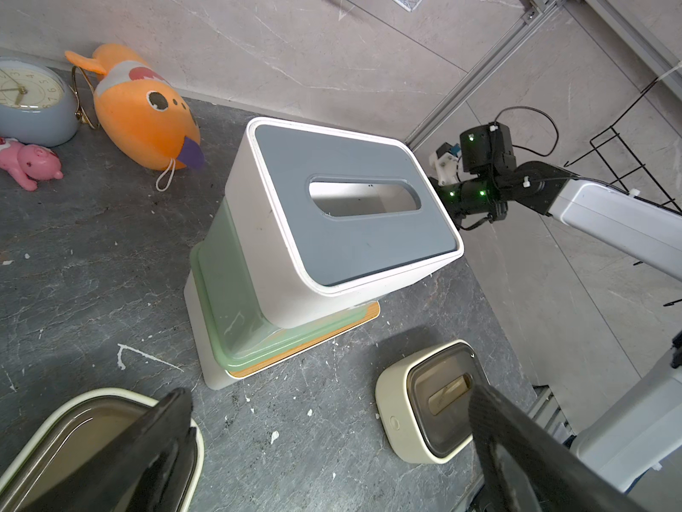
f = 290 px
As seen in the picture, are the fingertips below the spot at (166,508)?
No.
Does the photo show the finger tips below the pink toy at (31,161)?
Yes.
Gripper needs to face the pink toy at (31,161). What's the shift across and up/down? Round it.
Move 13 in left and 1 in up to align with the pink toy at (31,161).
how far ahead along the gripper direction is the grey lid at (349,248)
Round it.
Around 4 in to go.
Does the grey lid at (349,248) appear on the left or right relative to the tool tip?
Should be right.
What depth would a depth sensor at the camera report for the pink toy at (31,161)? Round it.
Looks like 12 in.
